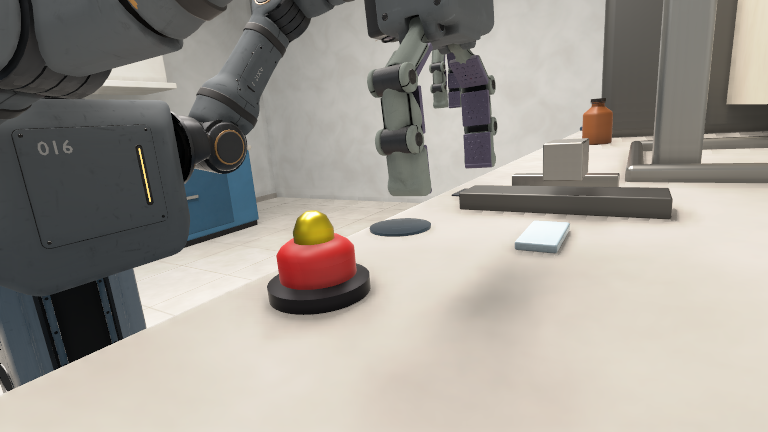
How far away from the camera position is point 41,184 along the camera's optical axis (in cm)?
47.9

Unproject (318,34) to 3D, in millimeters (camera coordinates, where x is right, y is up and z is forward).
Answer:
(-900, 2493, 5480)

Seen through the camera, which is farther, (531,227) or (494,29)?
(494,29)

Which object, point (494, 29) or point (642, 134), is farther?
point (494, 29)

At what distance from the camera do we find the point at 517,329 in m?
0.215

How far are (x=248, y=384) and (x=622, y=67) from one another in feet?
5.244

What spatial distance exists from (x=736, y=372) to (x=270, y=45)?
0.784m

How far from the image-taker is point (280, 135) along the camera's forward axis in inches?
247.61

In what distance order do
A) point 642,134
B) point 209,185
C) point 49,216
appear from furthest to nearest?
point 209,185, point 642,134, point 49,216

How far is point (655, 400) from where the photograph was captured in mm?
156

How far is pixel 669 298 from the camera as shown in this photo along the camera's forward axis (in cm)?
23.6

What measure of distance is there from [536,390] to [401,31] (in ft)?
0.666

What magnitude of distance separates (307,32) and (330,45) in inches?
17.54

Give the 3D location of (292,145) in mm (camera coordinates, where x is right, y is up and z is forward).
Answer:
(-1423, 1096, 6205)

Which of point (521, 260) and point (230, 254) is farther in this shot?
point (230, 254)

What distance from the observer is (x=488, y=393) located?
16.7 centimetres

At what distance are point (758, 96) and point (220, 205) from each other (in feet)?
13.895

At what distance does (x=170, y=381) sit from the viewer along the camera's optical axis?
0.634ft

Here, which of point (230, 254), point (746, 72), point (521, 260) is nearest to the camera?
point (521, 260)

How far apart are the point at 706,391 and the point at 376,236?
0.968 feet

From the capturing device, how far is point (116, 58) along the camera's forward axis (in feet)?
0.958

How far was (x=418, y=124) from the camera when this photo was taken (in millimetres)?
216

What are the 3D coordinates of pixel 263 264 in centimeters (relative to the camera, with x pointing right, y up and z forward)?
(-99.0, -39.8, 327.8)
